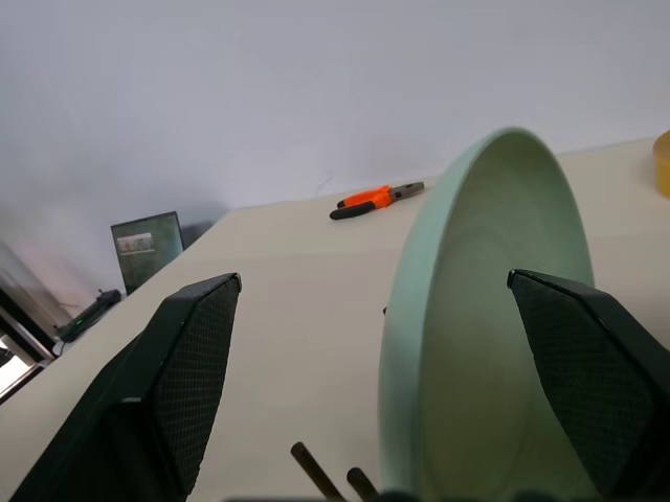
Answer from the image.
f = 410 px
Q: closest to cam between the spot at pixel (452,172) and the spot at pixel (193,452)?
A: spot at pixel (193,452)
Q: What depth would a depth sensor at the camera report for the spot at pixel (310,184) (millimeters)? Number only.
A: 768
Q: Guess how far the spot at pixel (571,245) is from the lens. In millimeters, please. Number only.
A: 194
